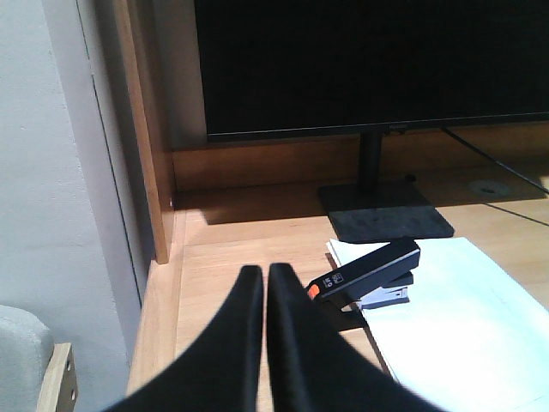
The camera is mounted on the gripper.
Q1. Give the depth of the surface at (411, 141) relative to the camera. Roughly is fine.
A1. 31in

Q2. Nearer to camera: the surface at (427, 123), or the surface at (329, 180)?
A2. the surface at (427, 123)

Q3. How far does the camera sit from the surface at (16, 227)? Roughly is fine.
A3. 21in

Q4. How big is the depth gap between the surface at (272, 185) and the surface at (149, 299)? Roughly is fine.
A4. 10in

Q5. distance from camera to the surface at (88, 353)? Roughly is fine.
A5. 25in

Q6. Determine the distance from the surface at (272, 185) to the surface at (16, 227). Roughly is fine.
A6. 16in

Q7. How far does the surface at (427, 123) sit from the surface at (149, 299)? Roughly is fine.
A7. 17in

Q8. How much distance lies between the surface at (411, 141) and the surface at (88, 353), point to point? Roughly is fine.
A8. 25in

